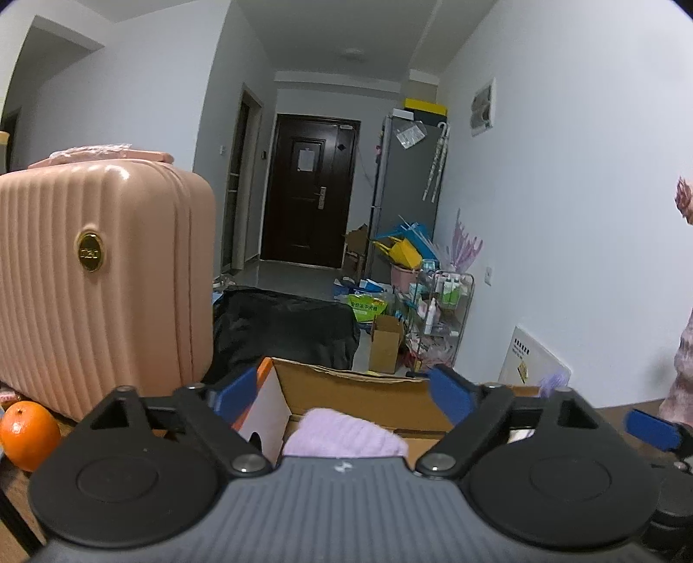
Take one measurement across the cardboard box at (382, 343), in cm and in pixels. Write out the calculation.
Physical size ≈ 16.6 cm
Endpoints: (371, 341), (399, 347)
Size in the image = √((399 − 371)² + (347 − 341)²) = 29 px
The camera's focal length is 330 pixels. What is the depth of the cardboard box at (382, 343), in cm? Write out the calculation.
Depth = focal length × physical size ÷ size in the image = 330 × 16.6 ÷ 29 = 188.9 cm
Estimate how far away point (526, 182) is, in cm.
124.0
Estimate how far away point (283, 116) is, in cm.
401.1
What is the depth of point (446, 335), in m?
1.846
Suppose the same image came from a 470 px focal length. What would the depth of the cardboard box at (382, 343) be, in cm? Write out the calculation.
Depth = focal length × physical size ÷ size in the image = 470 × 16.6 ÷ 29 = 269.0 cm
